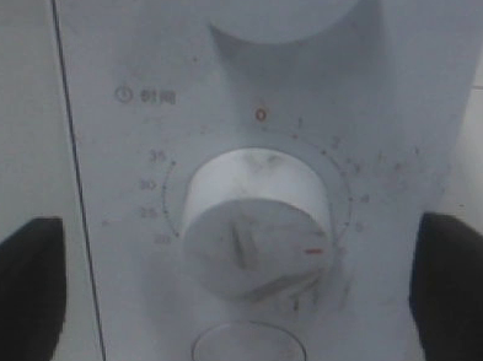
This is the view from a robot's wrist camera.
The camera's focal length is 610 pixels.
To point the jaws dead-on at the round button @ (257, 357), how much should they move horizontally and vertically in the tool frame? Use a full sentence.
Move 0.3 inches right and 2.8 inches down to align with the round button @ (257, 357).

distance camera the round button @ (257, 357)
Tell me briefly.
Around 7.6 inches.

